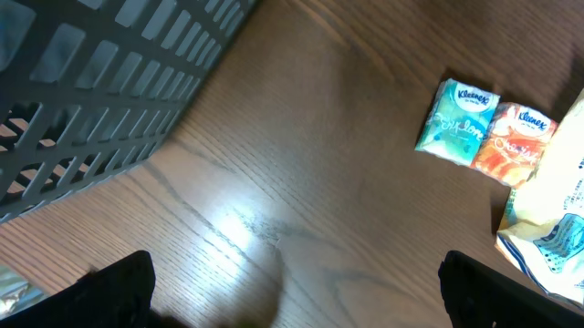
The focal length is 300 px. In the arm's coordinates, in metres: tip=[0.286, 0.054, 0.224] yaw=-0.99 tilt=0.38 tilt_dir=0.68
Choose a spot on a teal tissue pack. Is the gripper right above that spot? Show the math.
Teal tissue pack: at (465, 105)
Spot straight below the gripper: (300, 179)
Offset right in the image ≈ 0.158 m
Offset up in the image ≈ 0.078 m
Image right, in the arm's axes = (cos(yaw), sin(yaw)) = (cos(-0.99), sin(-0.99)) = (0.549, -0.836)
Image up, in the arm's axes = (-sin(yaw), cos(yaw)) = (0.836, 0.549)
Move = offset right * image right + offset up * image up = 0.158 * (0.549, -0.836) + 0.078 * (0.836, 0.549) = (0.152, -0.089) m
New position = tip + move = (0.286, 0.054) + (0.152, -0.089) = (0.438, -0.035) m
Length of the move = sqrt(0.152^2 + (-0.089)^2) = 0.176 m
Lined up (within 0.02 m)? 0.176 >= 0.02, so no
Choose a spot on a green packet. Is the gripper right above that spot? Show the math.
Green packet: at (21, 294)
Spot straight below the gripper: (300, 179)
Offset right in the image ≈ -0.334 m
Offset up in the image ≈ -0.148 m
Image right, in the arm's axes = (cos(yaw), sin(yaw)) = (cos(-0.99), sin(-0.99)) = (0.549, -0.836)
Image up, in the arm's axes = (-sin(yaw), cos(yaw)) = (0.836, 0.549)
Move = offset right * image right + offset up * image up = -0.334 * (0.549, -0.836) + (-0.148) * (0.836, 0.549) = (-0.307, 0.198) m
New position = tip + move = (0.286, 0.054) + (-0.307, 0.198) = (-0.021, 0.252) m
Length of the move = sqrt((-0.307)^2 + 0.198^2) = 0.365 m
Lined up (within 0.02 m)? 0.365 >= 0.02, so no
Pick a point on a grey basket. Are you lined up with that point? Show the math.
Grey basket: at (108, 60)
Spot straight below the gripper: (300, 179)
Offset right in the image ≈ -0.098 m
Offset up in the image ≈ 0.081 m
Image right, in the arm's axes = (cos(yaw), sin(yaw)) = (cos(-0.99), sin(-0.99)) = (0.549, -0.836)
Image up, in the arm's axes = (-sin(yaw), cos(yaw)) = (0.836, 0.549)
Move = offset right * image right + offset up * image up = -0.098 * (0.549, -0.836) + 0.081 * (0.836, 0.549) = (0.014, 0.126) m
New position = tip + move = (0.286, 0.054) + (0.014, 0.126) = (0.300, 0.180) m
Length of the move = sqrt(0.014^2 + 0.126^2) = 0.127 m
Lined up (within 0.02 m)? 0.127 >= 0.02, so no
